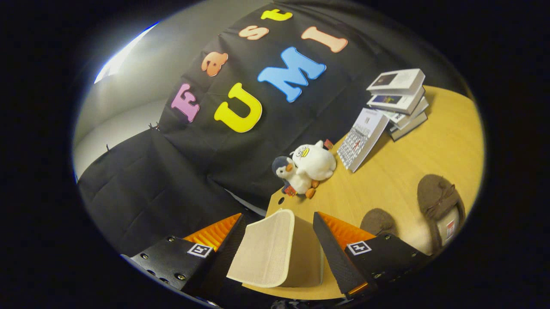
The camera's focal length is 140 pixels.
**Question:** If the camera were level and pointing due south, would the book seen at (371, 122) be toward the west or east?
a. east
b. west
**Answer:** b

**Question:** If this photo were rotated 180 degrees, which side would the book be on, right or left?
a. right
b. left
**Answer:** b

